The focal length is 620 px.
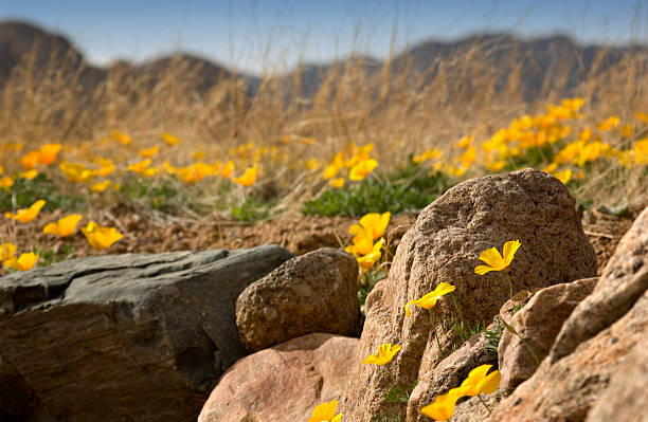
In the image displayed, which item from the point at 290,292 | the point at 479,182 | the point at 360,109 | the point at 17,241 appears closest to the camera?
the point at 479,182

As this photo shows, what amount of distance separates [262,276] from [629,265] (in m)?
2.09

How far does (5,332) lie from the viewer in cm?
286

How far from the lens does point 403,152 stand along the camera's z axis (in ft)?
19.1

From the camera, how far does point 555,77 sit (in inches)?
329

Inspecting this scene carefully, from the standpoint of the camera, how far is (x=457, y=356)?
1.60 metres

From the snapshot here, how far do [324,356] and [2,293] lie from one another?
1557mm

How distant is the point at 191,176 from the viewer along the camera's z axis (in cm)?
468

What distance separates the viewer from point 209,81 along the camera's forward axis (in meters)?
24.3

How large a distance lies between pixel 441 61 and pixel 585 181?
5.53 ft

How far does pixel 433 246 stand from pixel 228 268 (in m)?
1.35

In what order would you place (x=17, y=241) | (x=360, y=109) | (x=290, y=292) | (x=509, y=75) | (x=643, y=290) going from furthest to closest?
(x=509, y=75) → (x=360, y=109) → (x=17, y=241) → (x=290, y=292) → (x=643, y=290)

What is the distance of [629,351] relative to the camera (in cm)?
108

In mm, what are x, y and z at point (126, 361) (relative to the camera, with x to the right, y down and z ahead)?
(-882, 671, 2771)

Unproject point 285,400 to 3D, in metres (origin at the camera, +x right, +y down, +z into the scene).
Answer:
(-0.15, 0.72, 2.36)

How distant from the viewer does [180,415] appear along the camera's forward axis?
9.07 feet

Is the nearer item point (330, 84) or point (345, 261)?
point (345, 261)

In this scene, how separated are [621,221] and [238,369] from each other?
100 inches

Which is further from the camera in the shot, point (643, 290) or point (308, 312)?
point (308, 312)

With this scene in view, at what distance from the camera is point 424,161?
5.34 m

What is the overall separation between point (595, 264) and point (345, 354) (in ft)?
3.22

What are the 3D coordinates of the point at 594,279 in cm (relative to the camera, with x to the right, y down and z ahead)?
(64, 16, 148)
